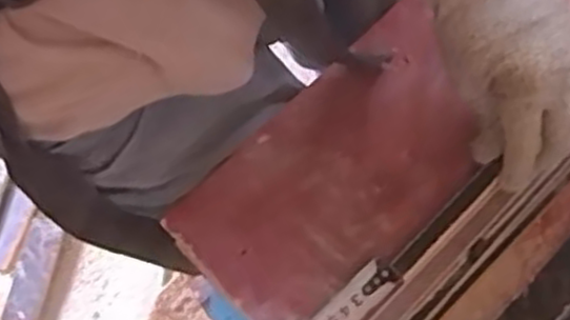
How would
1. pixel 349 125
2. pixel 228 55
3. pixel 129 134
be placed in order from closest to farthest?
pixel 228 55, pixel 129 134, pixel 349 125

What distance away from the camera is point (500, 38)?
42.9cm

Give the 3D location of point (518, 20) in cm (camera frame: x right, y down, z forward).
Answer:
(13.8, -8.3, 42.9)

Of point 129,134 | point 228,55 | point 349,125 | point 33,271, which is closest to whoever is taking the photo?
point 228,55

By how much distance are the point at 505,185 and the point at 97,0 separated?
27.0 cm

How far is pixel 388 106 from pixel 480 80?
0.097 m

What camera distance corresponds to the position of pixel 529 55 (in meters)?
0.421

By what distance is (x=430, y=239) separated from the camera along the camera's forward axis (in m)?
0.486

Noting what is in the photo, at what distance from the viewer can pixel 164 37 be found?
0.379 metres

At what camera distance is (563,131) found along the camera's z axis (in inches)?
17.58

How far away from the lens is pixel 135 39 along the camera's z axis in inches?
14.81

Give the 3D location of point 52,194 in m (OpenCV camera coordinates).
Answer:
(-0.122, 0.019, 0.432)

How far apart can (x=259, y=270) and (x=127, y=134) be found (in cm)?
12.5

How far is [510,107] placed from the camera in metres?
0.442

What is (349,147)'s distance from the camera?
532 millimetres

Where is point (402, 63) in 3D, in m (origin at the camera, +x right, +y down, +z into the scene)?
(0.086, -0.071, 0.544)

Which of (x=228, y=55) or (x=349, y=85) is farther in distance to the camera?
(x=349, y=85)

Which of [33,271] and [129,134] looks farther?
[33,271]

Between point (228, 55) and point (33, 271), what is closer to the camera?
point (228, 55)

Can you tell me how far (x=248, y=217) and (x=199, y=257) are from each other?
1.65 inches

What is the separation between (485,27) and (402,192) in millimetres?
131

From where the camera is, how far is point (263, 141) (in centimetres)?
54.4

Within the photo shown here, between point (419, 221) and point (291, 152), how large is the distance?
0.105 meters
